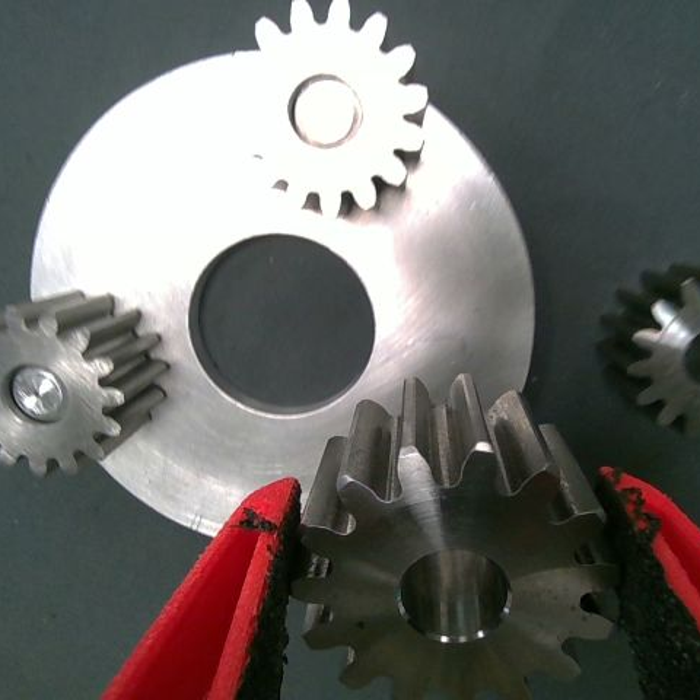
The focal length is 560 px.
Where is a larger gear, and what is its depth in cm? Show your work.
Position in the image: (454, 518)
Opposite edges: (303, 535), (596, 538)
Apparent size = √((596 − 303)² + (538 − 535)²) = 293 px
Actual size ≈ 4.1 cm
Distance from the camera = focal length × actual size / apparent size = 560 × 4.1 / 293 = 7.8 cm
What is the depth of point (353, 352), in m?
0.156
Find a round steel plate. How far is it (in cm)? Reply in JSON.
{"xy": [162, 188], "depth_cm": 14.3}
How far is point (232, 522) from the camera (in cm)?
7.7
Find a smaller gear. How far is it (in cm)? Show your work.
Position in the image: (59, 375)
Opposite edges: (40, 301), (76, 469)
Apparent size = √((76 − 40)² + (469 − 301)²) = 172 px
Actual size ≈ 4.0 cm
Distance from the camera = focal length × actual size / apparent size = 560 × 4.0 / 172 = 13.0 cm
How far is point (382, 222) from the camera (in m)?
0.145
